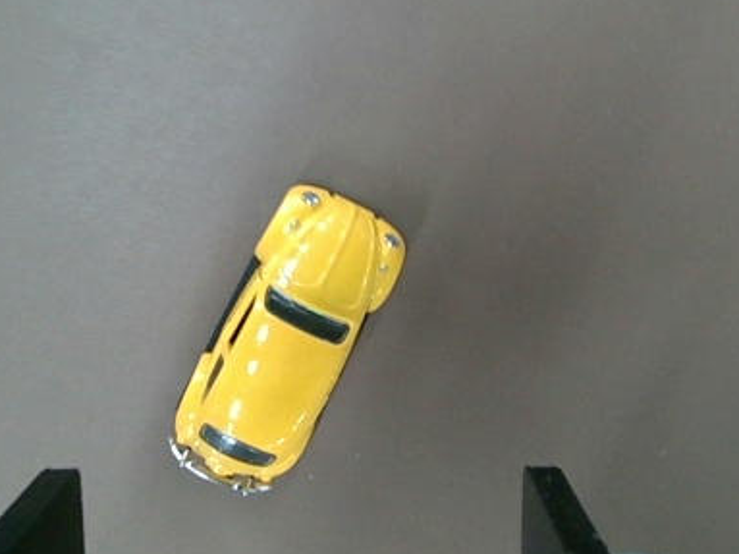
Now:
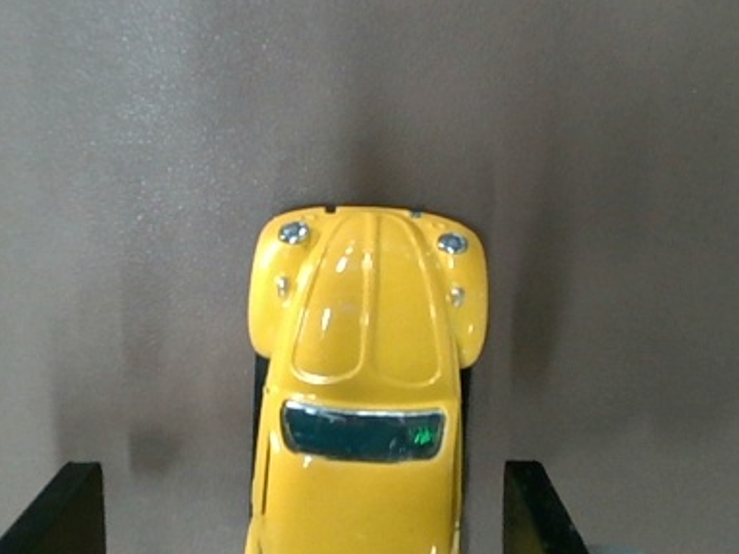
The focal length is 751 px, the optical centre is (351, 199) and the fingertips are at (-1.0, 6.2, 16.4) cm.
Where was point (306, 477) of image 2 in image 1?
[267, 328]
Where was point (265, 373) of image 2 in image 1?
[256, 267]
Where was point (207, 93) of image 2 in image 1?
[288, 100]
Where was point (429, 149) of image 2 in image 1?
[399, 184]
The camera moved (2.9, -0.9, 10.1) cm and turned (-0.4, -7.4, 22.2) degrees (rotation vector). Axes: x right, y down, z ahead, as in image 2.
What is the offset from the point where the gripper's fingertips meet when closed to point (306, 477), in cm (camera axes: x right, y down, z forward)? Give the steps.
Match in image 1: (267, 328)
Lens distortion: small
With the camera's turn undone = (267, 328) rotated by (0.4, 7.4, -22.2) degrees = (416, 326)
Parallax in y = 326 - 477 = -151 px
Pixels from centre = 326 - 199 = 127 px
Depth = (focal length * move down - pixels from centre * move ahead) / parallax = (751 * (-0.9) - 127 * 10.1) / (-151) = (-675.9 - 1282.7) / (-151) = -1958.6 / (-151) = 13.0 cm
Right of the camera = (x - centre x) * depth / focal length = (306 - 351) * 13.0 / 751 = -0.8 cm
Down from the camera = (y - centre y) * depth / focal length = (477 - 199) * 13.0 / 751 = 4.8 cm
Offset = (right, down, depth) - fingertips = (-0.8, 4.8, 13.0) - (-1.0, 6.2, 16.4) = (0.2, -1.4, -3.4) cm
Between the fingers? maybe
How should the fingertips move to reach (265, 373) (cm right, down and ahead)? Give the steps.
Match in image 1: (256, 267)
Lens distortion: small
With the camera's turn undone = (256, 267) rotated by (0.4, 7.4, -22.2) degrees = (383, 274)
Parallax in x = 383 - 265 = 118 px
Pixels from centre = 383 - 351 = 32 px
Depth = (focal length * move right - pixels from centre * move ahead) / parallax = (751 * 2.9 - 32 * 10.1) / 118 = (2177.9 - 323.2) / 118 = 1854.7 / 118 = 15.7 cm
Right of the camera = (x - centre x) * depth / focal length = (265 - 351) * 15.7 / 751 = -1.8 cm
Down from the camera = (y - centre y) * depth / focal length = (373 - 199) * 15.7 / 751 = 3.6 cm
Offset = (right, down, depth) - fingertips = (-1.8, 3.6, 15.7) - (-1.0, 6.2, 16.4) = (-0.8, -2.6, -0.7) cm
Between the fingers? no
